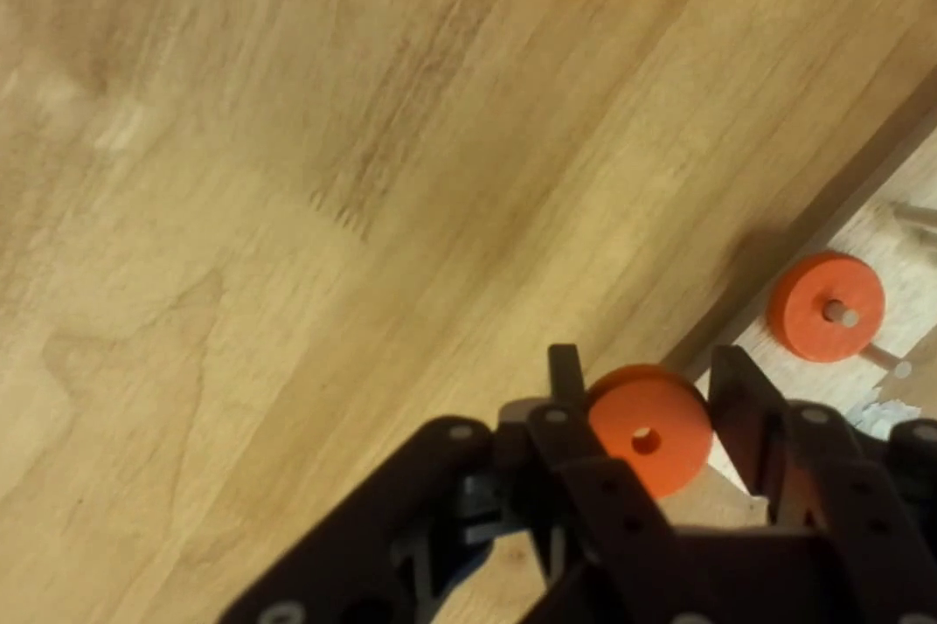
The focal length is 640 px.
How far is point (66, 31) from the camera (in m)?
0.18
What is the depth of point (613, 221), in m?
0.22
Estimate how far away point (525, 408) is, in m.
0.14
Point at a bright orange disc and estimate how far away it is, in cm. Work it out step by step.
Pixel: (830, 277)
Opposite edges: (802, 357), (852, 257)
Size in pixels = √((852 − 802)² + (357 − 257)²) = 112 px
Actual size ≈ 3.6 cm
Distance from the camera = focal length × actual size ÷ size in pixels = 640 × 3.6 ÷ 112 = 20.6 cm
